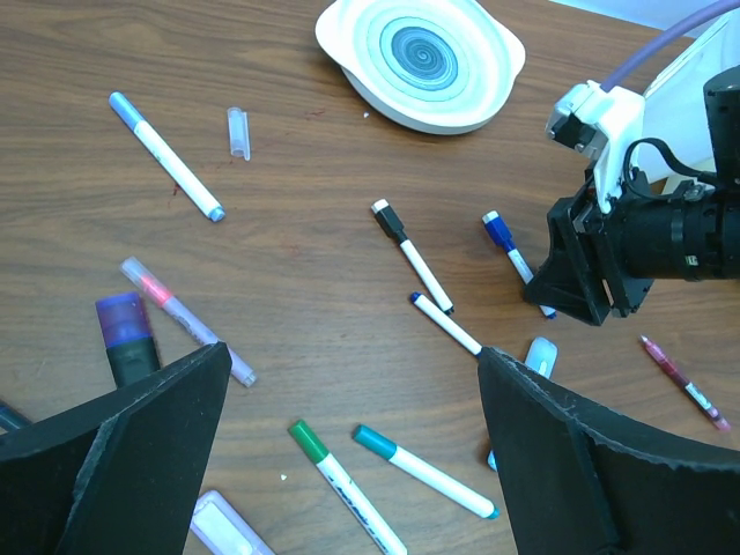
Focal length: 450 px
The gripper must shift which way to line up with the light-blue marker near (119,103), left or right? I'm going with left.
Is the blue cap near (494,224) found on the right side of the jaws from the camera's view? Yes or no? yes
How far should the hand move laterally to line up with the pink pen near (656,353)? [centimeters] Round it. 28 cm to the right, roughly.
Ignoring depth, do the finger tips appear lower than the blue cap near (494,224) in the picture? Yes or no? Yes.
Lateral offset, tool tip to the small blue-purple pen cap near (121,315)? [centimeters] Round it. 15 cm to the left or so.
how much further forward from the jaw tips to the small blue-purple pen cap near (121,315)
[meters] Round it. Estimated 0.10 m.
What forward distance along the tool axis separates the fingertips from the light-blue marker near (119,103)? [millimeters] 243 mm forward.
